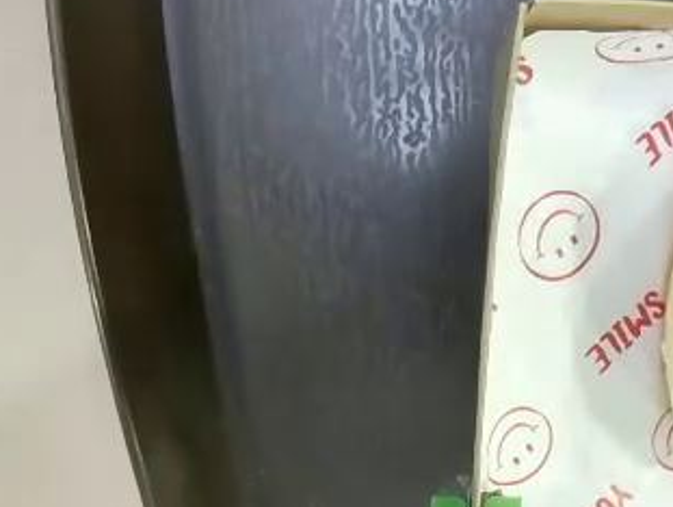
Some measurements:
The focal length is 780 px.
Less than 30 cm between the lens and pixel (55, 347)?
No
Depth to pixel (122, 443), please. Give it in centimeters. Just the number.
46.8
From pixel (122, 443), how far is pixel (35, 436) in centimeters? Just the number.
6.3
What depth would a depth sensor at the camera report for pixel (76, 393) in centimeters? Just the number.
46.3
